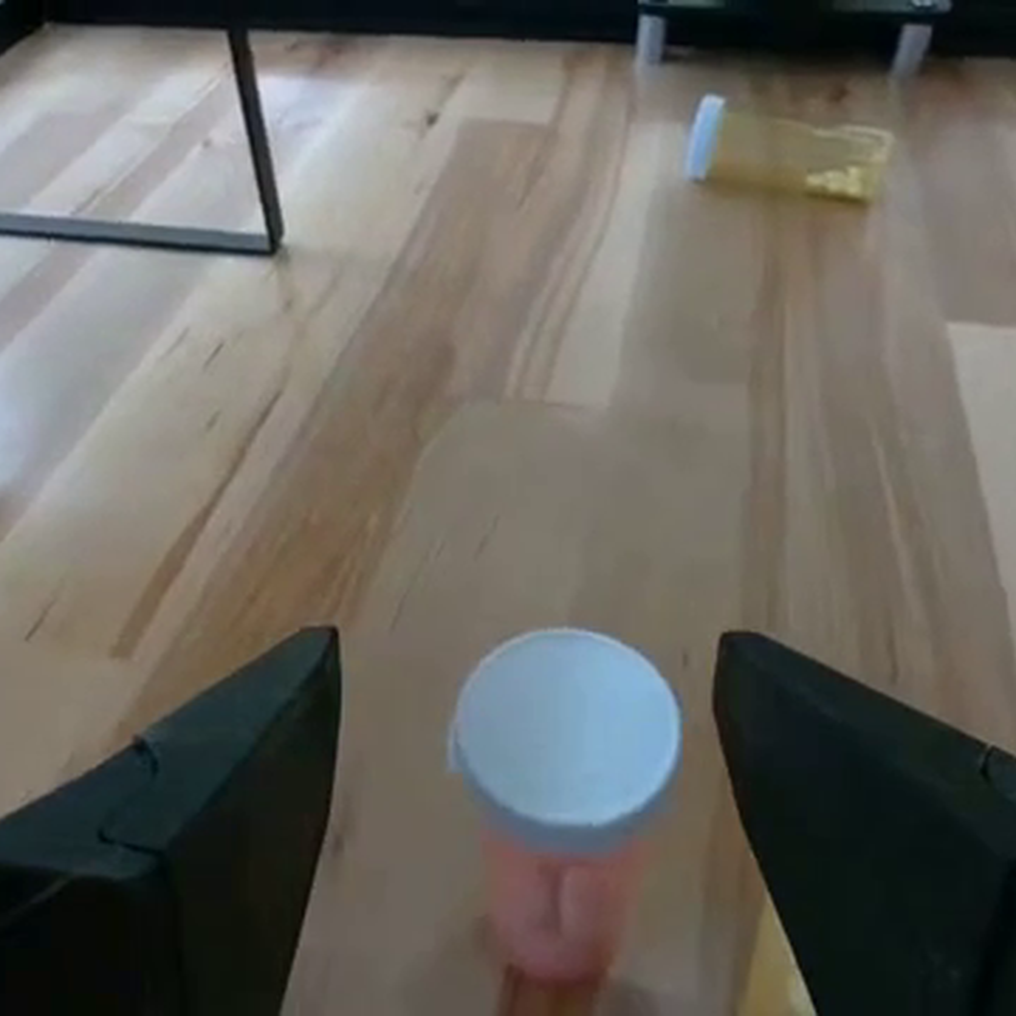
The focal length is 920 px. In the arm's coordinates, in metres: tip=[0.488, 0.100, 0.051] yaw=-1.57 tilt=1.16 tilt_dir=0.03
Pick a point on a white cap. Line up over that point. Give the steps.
White cap: at (565, 723)
Spot straight below the gripper: (547, 674)
Error right in the image ≈ 0.002 m
Error up in the image ≈ -0.007 m
Image right, in the arm's axes = (cos(yaw), sin(yaw)) = (cos(-1.57), sin(-1.57)) = (0.001, -1.000)
Image up, in the arm's axes = (-sin(yaw), cos(yaw)) = (1.000, 0.001)
Move = error right × image right + error up × image up = 0.002 × (0.001, -1.000) + (-0.007) × (1.000, 0.001) = (-0.007, -0.002) m
New position = tip + move = (0.488, 0.100) + (-0.007, -0.002) = (0.481, 0.098) m
Distance to move = √((-0.007)² + (-0.002)²) = 0.007 m
Already lined up (within 0.02 m)? 0.007 < 0.02, so yes
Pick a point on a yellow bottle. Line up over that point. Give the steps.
Yellow bottle: at (754, 150)
Spot straight below the gripper: (547, 674)
Error right in the image ≈ 0.087 m
Error up in the image ≈ 0.245 m
Image right, in the arm's axes = (cos(yaw), sin(yaw)) = (cos(-1.57), sin(-1.57)) = (0.001, -1.000)
Image up, in the arm's axes = (-sin(yaw), cos(yaw)) = (1.000, 0.001)
Move = error right × image right + error up × image up = 0.087 × (0.001, -1.000) + 0.245 × (1.000, 0.001) = (0.245, -0.087) m
New position = tip + move = (0.488, 0.100) + (0.245, -0.087) = (0.733, 0.013) m
Distance to move = √(0.245² + (-0.087)²) = 0.260 m
Already lined up (within 0.02 m)? 0.260 ≥ 0.02, so no
